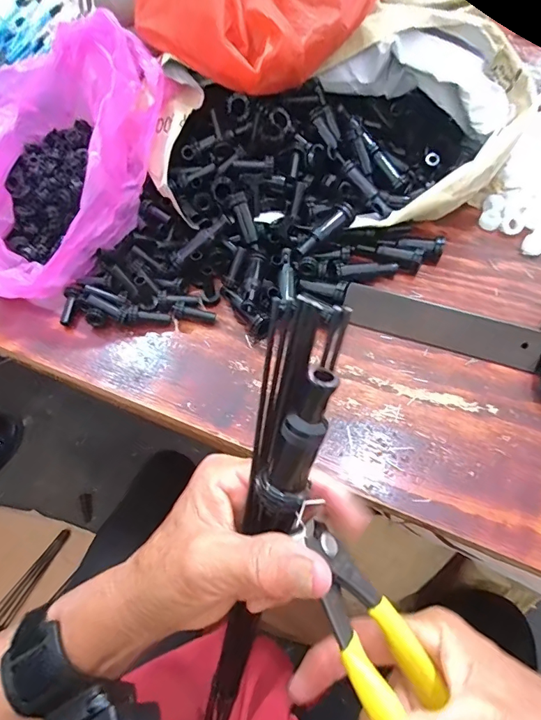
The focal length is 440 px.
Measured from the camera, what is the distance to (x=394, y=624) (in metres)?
0.20

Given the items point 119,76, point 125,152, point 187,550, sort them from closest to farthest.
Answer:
1. point 187,550
2. point 119,76
3. point 125,152

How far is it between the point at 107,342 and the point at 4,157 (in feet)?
0.71

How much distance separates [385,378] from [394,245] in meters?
0.15

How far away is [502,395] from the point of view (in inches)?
14.99

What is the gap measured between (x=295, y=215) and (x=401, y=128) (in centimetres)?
18.5

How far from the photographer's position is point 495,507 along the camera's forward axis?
326 millimetres

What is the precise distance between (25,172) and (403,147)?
0.41 metres

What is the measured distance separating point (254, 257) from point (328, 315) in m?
0.09

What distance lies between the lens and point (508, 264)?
46.9cm

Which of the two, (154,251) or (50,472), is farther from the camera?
(50,472)

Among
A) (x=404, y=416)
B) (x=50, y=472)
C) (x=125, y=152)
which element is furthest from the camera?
(x=50, y=472)

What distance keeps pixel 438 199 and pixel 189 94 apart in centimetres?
26.0

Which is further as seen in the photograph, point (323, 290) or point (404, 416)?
point (323, 290)

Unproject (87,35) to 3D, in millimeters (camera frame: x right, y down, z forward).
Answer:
(-185, -322, 466)

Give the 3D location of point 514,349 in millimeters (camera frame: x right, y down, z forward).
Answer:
(215, -6, 393)

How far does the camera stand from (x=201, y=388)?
1.278 feet

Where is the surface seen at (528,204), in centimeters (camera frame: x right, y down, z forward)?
(27.7, -16.4, 49.2)

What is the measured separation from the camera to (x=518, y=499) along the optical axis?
33.0cm

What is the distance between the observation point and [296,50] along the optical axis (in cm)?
39.6

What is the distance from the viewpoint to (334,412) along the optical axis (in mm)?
369

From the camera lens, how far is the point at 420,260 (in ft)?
1.45

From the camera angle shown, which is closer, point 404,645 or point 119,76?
point 404,645
